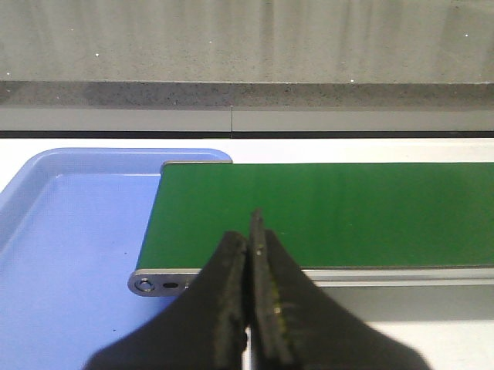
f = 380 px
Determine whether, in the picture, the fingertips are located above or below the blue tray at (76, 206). below
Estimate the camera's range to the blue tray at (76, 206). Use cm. about 45.5 centimetres
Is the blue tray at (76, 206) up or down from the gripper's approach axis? down
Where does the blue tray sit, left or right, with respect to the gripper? left
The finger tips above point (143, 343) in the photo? yes
